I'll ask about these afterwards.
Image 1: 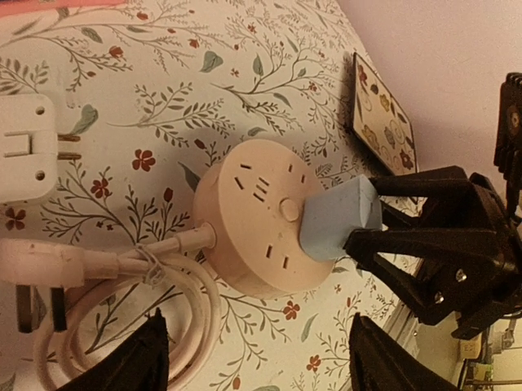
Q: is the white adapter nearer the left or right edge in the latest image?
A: Left
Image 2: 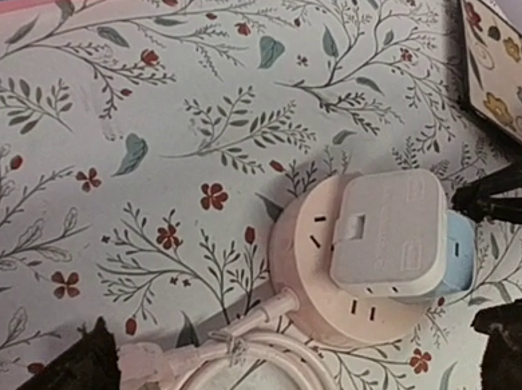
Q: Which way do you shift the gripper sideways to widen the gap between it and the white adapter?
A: Left
